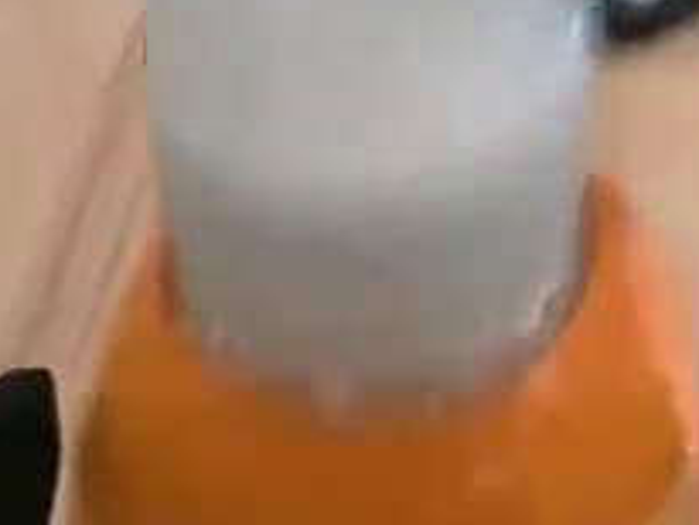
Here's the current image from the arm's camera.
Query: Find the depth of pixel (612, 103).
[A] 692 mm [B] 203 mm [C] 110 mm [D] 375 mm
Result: [D] 375 mm
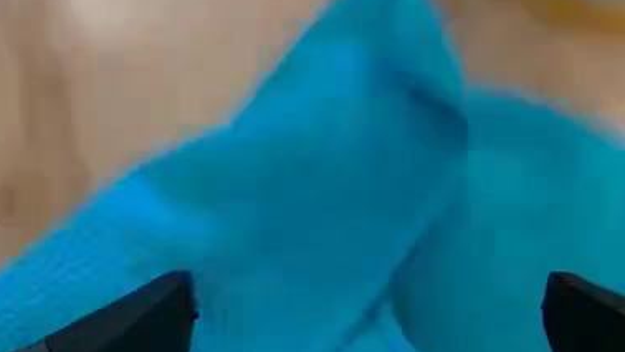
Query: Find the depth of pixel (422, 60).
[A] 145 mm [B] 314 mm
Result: [A] 145 mm
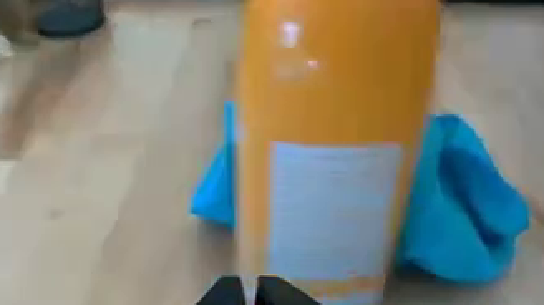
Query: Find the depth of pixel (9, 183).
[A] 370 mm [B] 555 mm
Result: [A] 370 mm
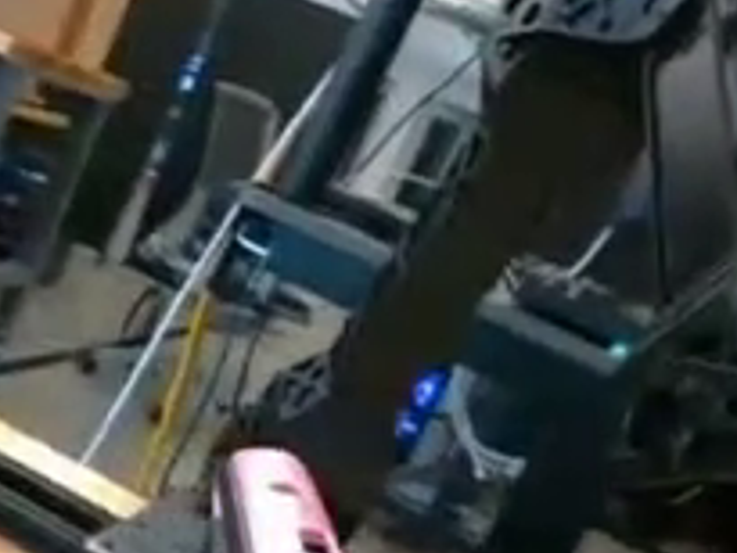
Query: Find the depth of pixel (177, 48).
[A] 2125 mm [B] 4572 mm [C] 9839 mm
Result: [B] 4572 mm
